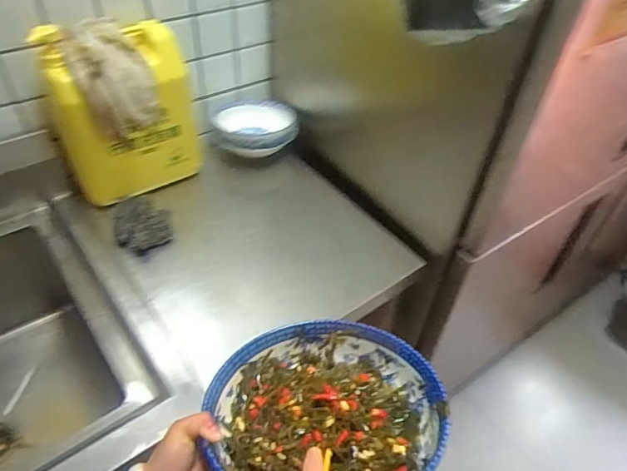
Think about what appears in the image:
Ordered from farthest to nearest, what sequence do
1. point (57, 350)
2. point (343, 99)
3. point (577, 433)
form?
point (577, 433) → point (343, 99) → point (57, 350)

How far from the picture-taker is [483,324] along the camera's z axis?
1.46 metres

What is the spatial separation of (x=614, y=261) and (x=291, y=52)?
5.306 ft

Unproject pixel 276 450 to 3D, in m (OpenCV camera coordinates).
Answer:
(-0.039, 0.225, 0.498)

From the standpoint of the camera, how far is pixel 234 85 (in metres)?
1.22

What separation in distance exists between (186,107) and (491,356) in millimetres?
1217

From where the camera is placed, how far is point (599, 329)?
183.3cm

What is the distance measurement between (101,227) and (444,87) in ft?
2.80

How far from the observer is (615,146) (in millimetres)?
1042

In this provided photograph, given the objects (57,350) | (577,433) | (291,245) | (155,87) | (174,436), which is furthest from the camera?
(577,433)

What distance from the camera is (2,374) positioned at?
101.9cm

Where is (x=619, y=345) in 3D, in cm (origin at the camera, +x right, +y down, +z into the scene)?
(112.7, 40.6, 175.4)

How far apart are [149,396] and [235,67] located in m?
0.81

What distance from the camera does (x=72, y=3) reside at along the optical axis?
0.89 m

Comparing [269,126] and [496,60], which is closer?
[496,60]

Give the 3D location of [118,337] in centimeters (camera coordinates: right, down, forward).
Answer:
(-33.4, 17.5, 81.5)

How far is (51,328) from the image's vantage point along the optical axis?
1.15 metres

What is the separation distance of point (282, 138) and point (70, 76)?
17.94 inches

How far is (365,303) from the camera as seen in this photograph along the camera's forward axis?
0.93m

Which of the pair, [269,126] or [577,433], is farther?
[577,433]

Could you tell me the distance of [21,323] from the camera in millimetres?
1108

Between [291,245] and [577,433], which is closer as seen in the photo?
[291,245]

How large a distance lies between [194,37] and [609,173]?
1000 mm
